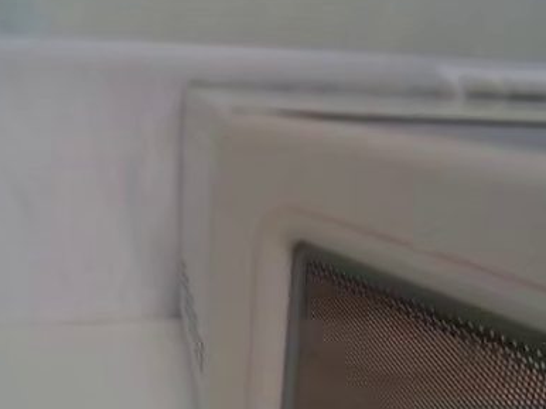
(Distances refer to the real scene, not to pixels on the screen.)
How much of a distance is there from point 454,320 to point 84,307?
470 millimetres

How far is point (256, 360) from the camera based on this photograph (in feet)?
1.023

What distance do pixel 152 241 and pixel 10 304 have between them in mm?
163

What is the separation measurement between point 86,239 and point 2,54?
0.644 ft

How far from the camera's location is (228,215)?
0.977 ft

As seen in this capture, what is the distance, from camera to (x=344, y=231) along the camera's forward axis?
0.245 m

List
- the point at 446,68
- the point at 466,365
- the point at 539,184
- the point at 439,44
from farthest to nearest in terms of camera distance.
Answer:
the point at 439,44 → the point at 446,68 → the point at 466,365 → the point at 539,184

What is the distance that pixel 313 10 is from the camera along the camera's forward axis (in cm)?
68.4

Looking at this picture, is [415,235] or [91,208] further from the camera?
[91,208]

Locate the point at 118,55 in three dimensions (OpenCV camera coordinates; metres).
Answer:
(-0.150, -0.144, 0.540)

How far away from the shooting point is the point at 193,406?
1.484 ft

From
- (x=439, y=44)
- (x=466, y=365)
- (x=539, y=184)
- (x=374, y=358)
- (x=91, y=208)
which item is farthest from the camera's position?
(x=439, y=44)

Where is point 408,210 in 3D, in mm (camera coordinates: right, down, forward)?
(51, 2, 218)

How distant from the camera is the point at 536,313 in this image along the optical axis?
0.601ft

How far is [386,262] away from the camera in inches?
9.06

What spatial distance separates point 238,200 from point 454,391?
137 mm

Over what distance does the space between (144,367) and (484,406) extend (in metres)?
0.370

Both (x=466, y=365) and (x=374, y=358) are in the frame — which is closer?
(x=466, y=365)

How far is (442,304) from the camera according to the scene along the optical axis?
0.706ft

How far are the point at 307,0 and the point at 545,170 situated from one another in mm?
551

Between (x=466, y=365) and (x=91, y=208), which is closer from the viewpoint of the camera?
(x=466, y=365)

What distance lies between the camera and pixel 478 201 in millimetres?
195

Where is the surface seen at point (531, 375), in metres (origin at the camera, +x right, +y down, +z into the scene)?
(0.087, 0.058, 0.192)
